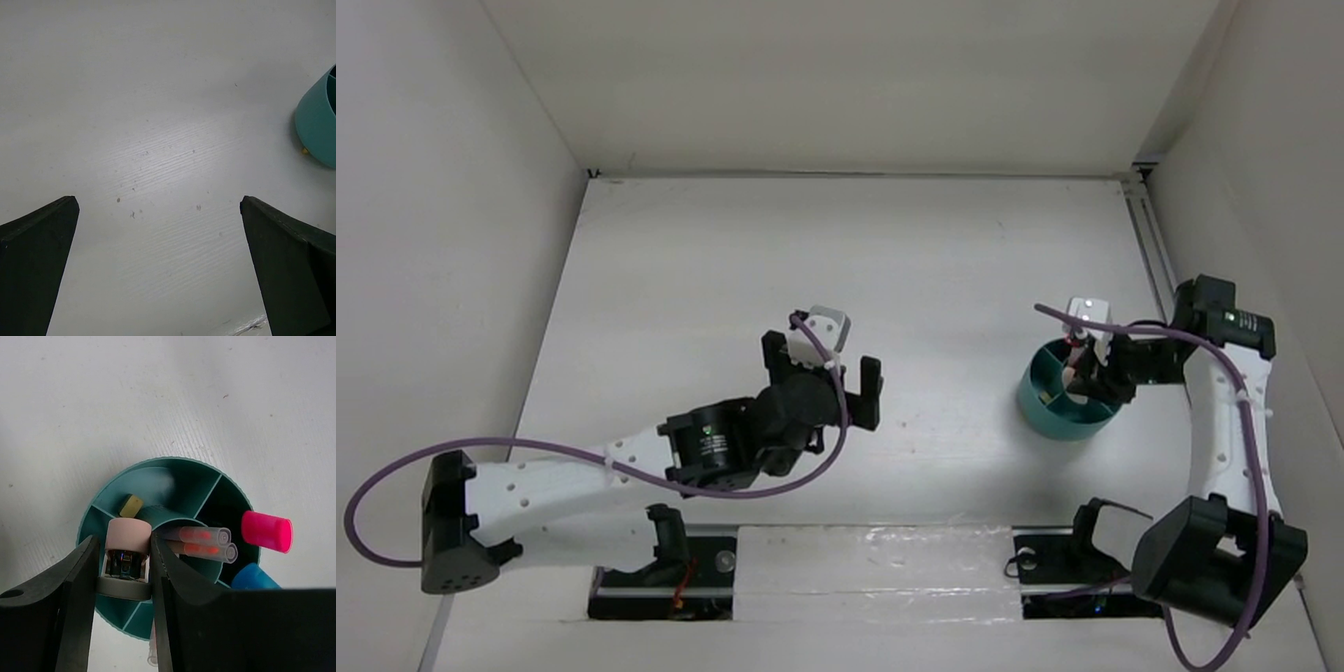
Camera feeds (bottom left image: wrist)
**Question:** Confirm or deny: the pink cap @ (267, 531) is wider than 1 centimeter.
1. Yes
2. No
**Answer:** 1. Yes

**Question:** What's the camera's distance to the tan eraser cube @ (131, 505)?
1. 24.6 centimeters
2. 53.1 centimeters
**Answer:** 1. 24.6 centimeters

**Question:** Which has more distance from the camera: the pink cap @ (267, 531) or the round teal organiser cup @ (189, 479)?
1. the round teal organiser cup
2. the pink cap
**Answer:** 1. the round teal organiser cup

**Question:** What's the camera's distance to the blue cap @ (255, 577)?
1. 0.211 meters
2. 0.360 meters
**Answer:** 1. 0.211 meters

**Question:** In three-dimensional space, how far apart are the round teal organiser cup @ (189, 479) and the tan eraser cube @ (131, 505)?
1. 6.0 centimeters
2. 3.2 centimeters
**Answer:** 1. 6.0 centimeters

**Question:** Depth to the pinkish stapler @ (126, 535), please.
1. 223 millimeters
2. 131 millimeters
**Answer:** 2. 131 millimeters

